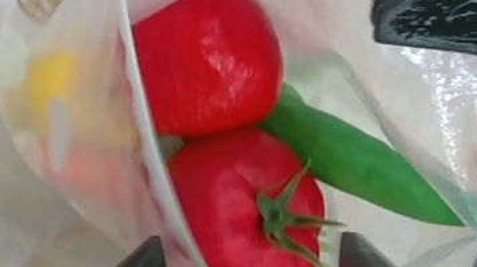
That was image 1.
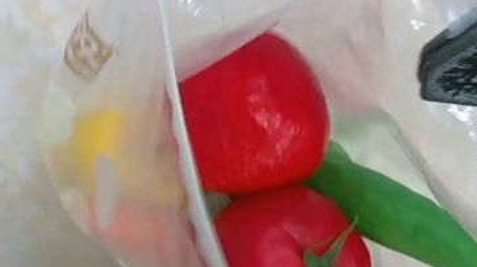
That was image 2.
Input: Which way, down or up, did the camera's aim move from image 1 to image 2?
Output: up
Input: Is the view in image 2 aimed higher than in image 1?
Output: yes
